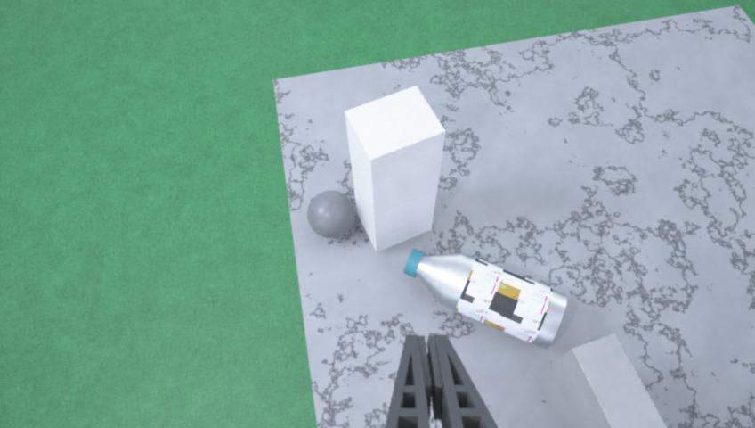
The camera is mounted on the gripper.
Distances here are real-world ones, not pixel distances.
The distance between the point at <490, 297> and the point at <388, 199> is 144 mm.
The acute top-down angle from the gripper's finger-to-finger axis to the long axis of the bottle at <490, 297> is 25°.
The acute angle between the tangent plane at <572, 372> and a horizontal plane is 90°.
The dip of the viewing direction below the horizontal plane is 61°.
